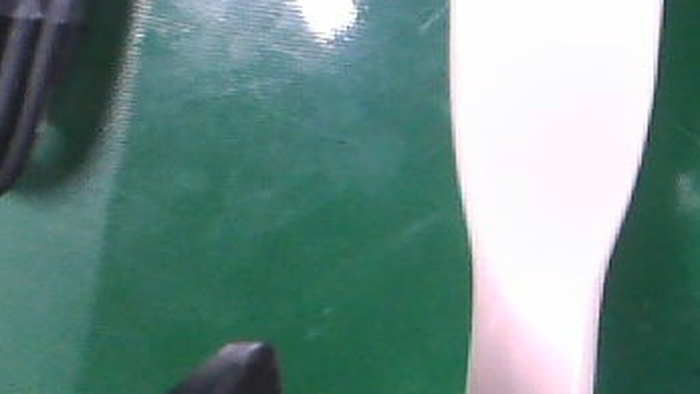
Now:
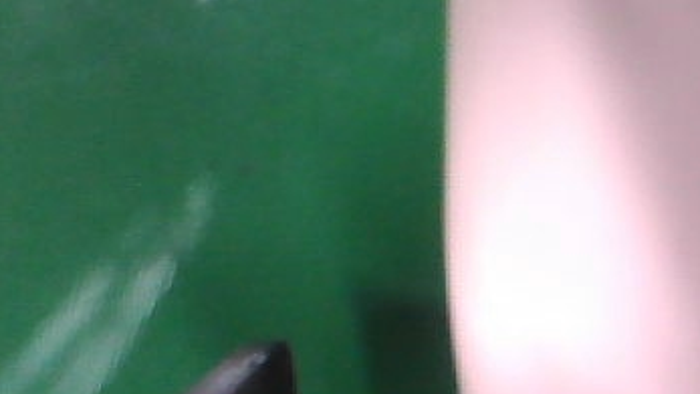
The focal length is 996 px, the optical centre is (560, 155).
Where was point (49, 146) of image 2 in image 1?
[226, 134]
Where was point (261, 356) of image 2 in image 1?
on the gripper
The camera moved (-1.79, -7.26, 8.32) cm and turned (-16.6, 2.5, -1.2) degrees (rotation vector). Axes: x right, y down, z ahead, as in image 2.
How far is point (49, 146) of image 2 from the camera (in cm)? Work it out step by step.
In image 1: (226, 134)
Lens distortion: small
Corrected for the turn = (226, 134) rotated by (16.6, -2.5, 1.2) degrees = (162, -176)
Shift in y = -176 - 146 = -322 px
Pixels from centre = -176 - 155 = -331 px
Depth = (focal length * move down - pixels from centre * move ahead) / shift = (996 * (-7.26) - (-331) * 8.32) / (-322) = (-7230.96 - (-2753.92)) / (-322) = -4477.04 / (-322) = 13.9 cm
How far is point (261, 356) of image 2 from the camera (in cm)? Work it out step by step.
In image 1: it moves with the camera, so can't triangulate
Depth ~ 11.0 cm
